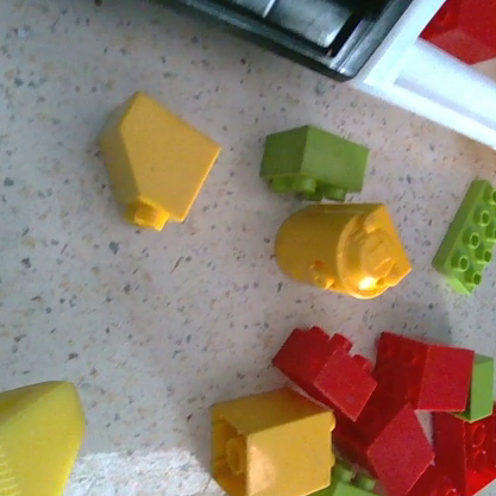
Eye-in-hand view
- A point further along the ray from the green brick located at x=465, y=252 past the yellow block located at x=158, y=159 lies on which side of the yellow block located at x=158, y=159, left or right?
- Left.
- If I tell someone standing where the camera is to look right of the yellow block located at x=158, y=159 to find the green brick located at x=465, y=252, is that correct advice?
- Yes.
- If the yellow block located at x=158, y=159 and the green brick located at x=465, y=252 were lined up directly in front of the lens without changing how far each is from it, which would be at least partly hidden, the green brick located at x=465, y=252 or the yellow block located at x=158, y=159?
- The green brick.
